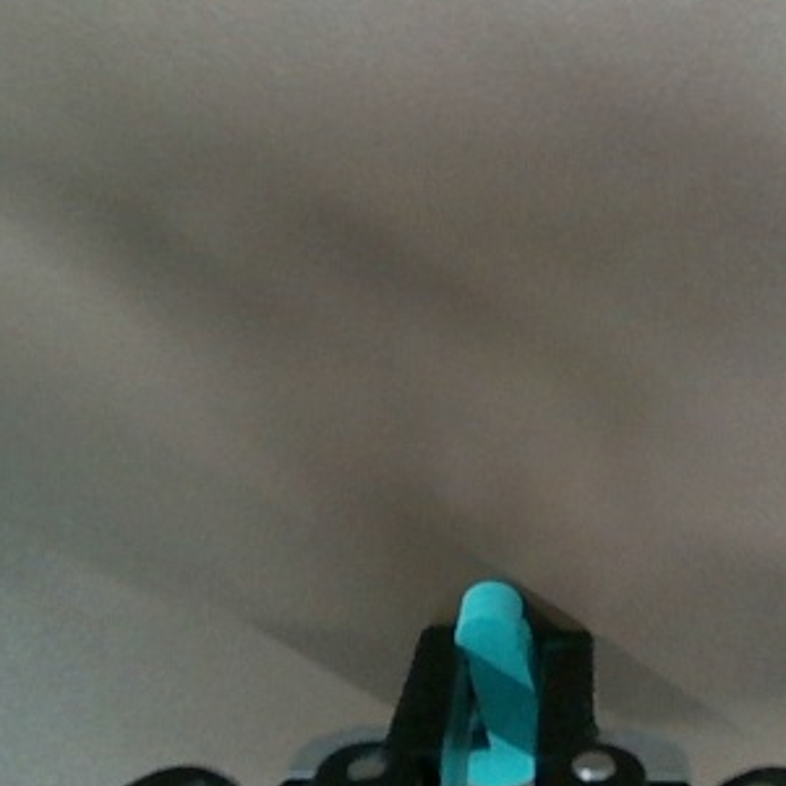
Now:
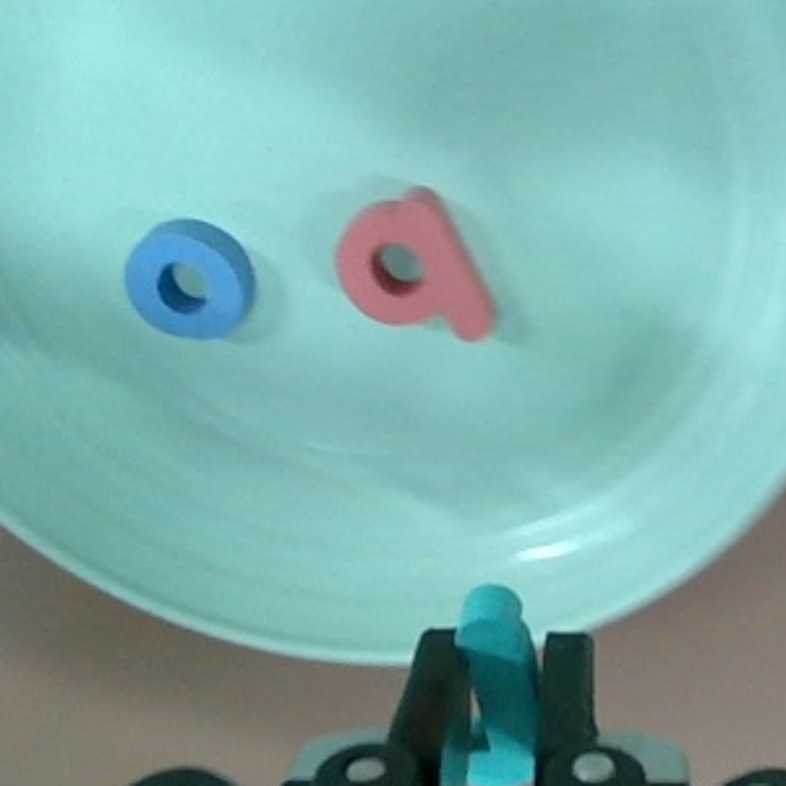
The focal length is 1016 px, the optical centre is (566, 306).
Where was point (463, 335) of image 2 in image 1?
out of view
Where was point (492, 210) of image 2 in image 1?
out of view
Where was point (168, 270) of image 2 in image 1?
out of view
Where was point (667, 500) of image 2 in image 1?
out of view
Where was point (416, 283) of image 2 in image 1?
out of view
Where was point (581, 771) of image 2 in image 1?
on the gripper
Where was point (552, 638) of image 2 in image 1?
on the gripper
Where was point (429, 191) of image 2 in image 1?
out of view
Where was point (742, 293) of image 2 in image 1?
out of view
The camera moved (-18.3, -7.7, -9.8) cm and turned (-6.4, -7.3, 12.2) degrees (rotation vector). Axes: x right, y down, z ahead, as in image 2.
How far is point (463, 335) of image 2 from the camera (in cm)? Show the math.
Match in image 1: out of view, so can't triangulate
Estimated depth ≈ 20.8 cm
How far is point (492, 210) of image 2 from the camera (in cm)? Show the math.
Match in image 1: out of view, so can't triangulate
Estimated depth ≈ 20.1 cm
